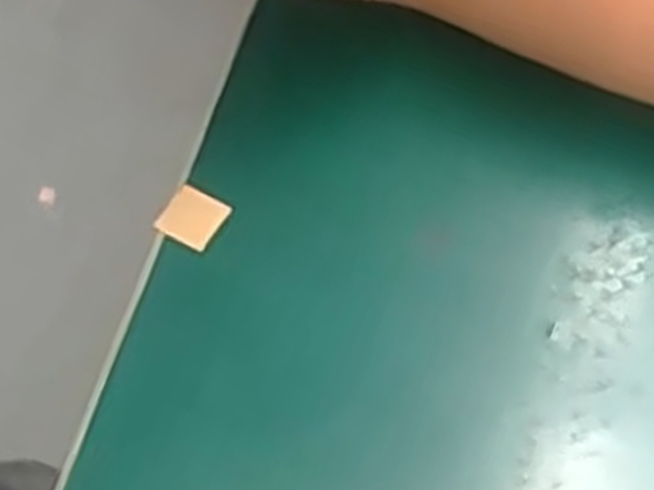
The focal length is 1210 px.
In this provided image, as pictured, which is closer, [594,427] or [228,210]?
[594,427]

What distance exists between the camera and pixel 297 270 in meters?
0.316

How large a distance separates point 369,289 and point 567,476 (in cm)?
7.0

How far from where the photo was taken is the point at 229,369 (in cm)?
30.4

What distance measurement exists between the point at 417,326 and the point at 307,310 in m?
0.029

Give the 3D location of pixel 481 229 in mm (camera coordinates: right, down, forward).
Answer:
(41, -4, 317)

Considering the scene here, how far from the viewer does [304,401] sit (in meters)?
0.299

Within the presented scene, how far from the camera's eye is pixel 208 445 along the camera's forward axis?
0.966ft

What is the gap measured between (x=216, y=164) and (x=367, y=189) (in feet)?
0.136

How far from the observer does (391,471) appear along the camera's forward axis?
0.944ft

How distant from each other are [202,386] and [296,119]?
78mm

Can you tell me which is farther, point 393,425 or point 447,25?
point 447,25

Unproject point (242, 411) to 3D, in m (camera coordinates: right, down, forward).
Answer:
(-0.021, 0.041, 0.299)

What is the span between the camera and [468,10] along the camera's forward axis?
325 millimetres

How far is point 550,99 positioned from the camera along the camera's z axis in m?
0.329

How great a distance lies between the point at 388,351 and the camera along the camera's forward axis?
11.98 inches

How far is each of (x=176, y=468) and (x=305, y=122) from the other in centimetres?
9.9

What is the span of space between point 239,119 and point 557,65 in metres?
0.088

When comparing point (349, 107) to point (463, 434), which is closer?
point (463, 434)

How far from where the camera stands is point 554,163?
32.0cm

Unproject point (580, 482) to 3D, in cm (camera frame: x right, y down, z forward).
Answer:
(6.0, 5.7, 28.2)
